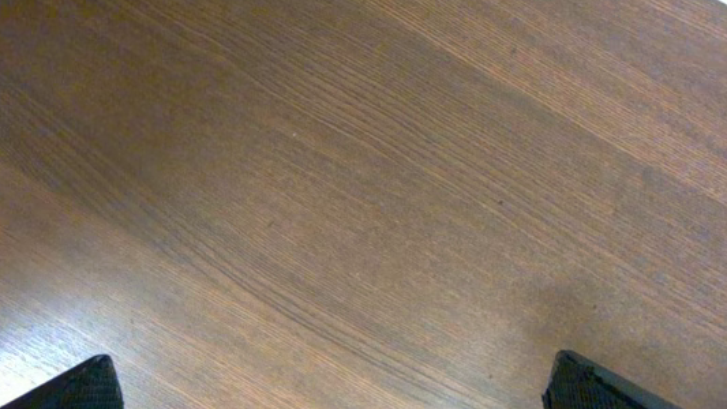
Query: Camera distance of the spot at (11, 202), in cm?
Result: 37.9 cm
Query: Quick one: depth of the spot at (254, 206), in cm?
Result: 38.4 cm
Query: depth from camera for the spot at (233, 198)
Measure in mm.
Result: 384 mm
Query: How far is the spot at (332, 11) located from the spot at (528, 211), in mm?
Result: 245 mm
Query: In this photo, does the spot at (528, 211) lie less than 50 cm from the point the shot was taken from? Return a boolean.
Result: true
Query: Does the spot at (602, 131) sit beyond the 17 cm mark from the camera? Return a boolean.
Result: true
